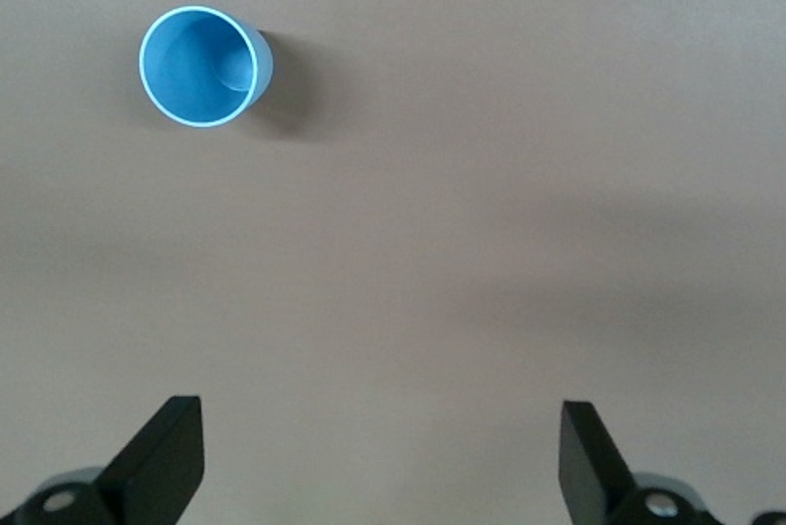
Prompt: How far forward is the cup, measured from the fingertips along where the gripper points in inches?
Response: 13.4

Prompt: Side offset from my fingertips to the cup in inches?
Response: left 6.4

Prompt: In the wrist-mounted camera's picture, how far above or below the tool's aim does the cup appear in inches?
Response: up 4.9

